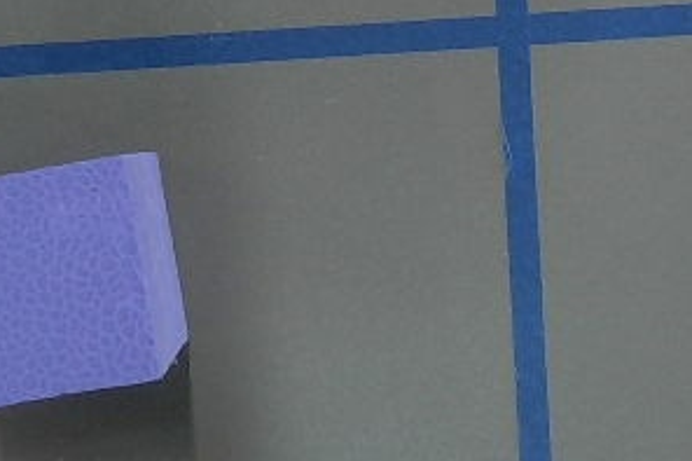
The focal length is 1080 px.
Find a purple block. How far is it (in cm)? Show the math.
Pixel: (50, 289)
Edges: (29, 171), (66, 392)
Size in the image = √((66 - 29)² + (392 - 171)²) = 224 px
True size ≈ 5.9 cm
Depth = focal length · true size / size in the image = 1080 · 5.9 / 224 = 28.4 cm
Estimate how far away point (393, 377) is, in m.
0.344
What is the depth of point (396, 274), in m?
0.344
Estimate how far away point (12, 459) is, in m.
0.348
